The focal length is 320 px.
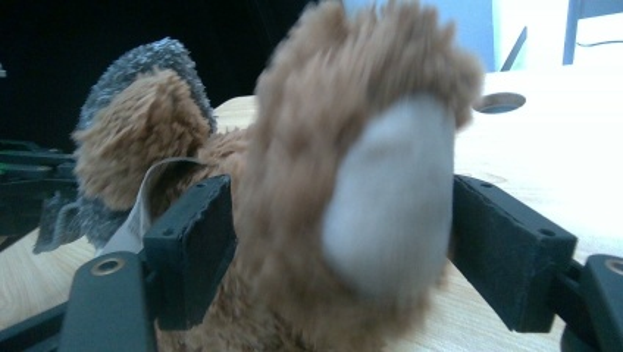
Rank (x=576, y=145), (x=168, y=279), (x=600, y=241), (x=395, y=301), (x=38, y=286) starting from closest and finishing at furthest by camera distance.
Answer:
(x=168, y=279) < (x=395, y=301) < (x=600, y=241) < (x=576, y=145) < (x=38, y=286)

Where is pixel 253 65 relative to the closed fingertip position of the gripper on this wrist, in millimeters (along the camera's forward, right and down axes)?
(1227, -250, -472)

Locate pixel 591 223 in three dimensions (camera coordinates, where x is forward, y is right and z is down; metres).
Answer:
(0.195, 0.173, 0.030)

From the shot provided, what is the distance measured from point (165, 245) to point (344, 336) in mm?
55

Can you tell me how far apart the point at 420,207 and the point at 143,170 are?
122 mm

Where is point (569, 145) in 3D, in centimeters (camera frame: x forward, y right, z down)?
(25.6, 20.9, -2.4)

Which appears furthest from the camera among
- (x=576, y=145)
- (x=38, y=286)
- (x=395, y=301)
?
(x=38, y=286)

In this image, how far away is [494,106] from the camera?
1.124ft

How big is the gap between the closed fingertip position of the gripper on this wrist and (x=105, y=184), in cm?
11.1

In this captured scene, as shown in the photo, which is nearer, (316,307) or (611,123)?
(316,307)

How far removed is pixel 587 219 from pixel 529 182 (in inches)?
1.82

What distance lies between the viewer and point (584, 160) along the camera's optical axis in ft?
0.781

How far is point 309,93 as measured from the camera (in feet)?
0.275

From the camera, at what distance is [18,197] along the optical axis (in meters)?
0.200

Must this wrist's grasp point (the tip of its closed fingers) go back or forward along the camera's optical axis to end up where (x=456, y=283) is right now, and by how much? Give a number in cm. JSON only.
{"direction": "forward", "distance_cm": 8.0}

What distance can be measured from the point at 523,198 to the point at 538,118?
11.9cm

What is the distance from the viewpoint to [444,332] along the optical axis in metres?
0.172

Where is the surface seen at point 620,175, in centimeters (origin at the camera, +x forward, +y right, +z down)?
(21.7, 21.2, 0.0)

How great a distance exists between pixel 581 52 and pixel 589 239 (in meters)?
2.008

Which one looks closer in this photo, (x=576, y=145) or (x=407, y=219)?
(x=407, y=219)

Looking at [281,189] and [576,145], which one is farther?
[576,145]

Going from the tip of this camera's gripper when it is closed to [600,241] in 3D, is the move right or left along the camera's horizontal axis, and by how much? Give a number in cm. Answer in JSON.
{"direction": "right", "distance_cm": 15.9}

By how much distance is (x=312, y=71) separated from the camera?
0.085 m

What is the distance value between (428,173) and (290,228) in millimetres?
39

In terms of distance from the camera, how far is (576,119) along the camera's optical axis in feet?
0.918

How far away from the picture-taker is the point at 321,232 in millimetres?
84

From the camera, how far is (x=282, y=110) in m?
0.087
